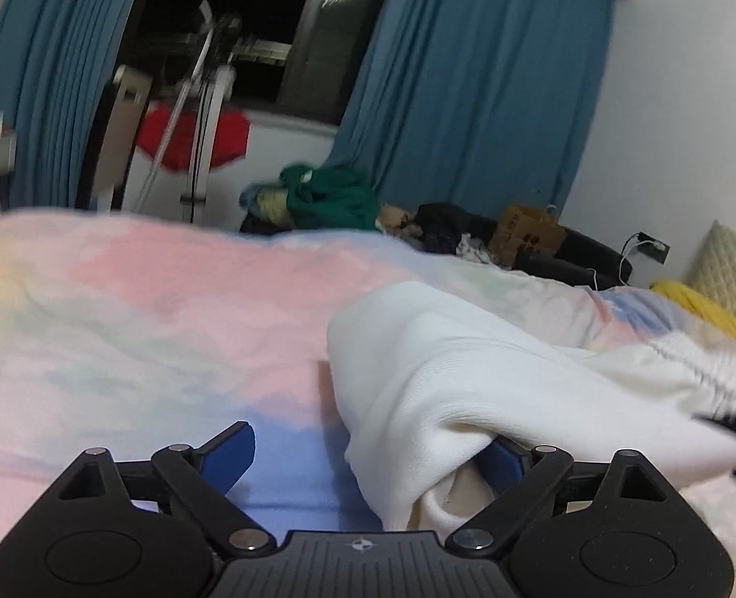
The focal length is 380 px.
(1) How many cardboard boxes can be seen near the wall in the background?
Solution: There is one cardboard box.
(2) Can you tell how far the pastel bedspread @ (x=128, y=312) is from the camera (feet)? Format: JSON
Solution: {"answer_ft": 1.1}
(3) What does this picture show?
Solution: A black gripper with blue-padded fingers is at a white cloth on a bed with a multicoloured pastel cover, with blue curtains, a dark window and some clutter in the background.
